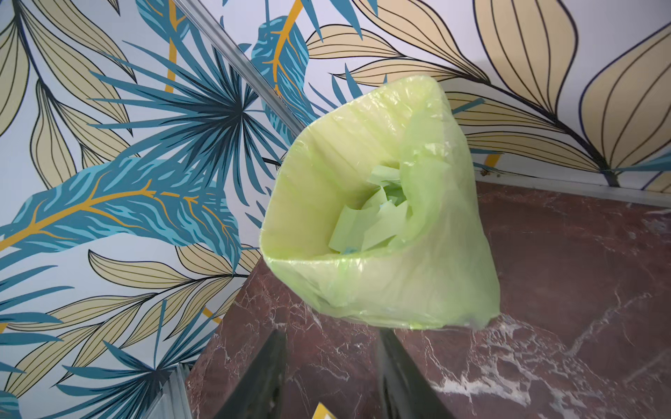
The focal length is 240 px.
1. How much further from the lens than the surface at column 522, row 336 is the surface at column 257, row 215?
~43.5 cm
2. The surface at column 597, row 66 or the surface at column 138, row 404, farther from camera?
The surface at column 138, row 404
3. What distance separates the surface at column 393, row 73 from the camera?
~39.1 cm
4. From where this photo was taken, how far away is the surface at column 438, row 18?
~29.1 cm
